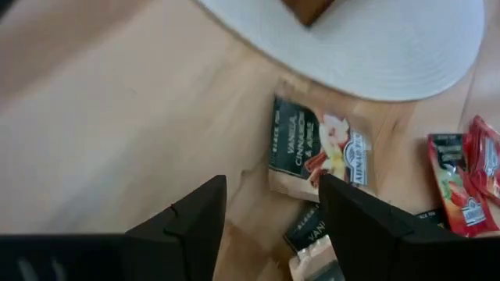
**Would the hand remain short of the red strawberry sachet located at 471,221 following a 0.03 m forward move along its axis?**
Yes.

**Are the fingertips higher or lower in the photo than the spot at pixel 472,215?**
Higher.

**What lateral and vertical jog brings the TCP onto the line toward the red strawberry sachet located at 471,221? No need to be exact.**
Right 0.15 m / down 0.06 m.

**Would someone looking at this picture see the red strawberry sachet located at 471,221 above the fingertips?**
No.

